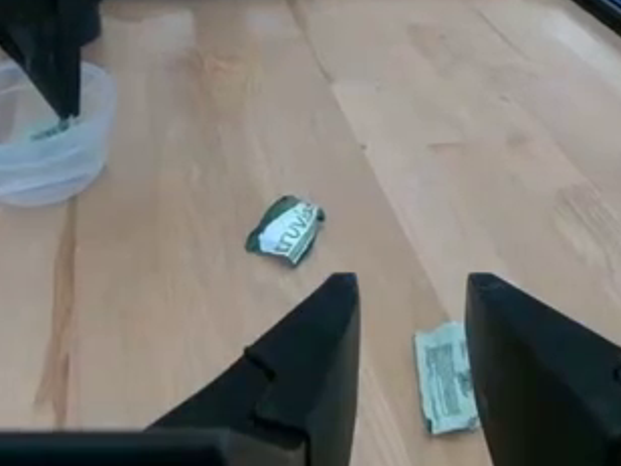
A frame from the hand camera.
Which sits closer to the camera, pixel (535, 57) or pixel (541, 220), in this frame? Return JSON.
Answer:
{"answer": "pixel (541, 220)"}
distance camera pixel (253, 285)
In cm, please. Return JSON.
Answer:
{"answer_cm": 35.3}
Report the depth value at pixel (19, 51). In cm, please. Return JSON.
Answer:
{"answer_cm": 38.2}
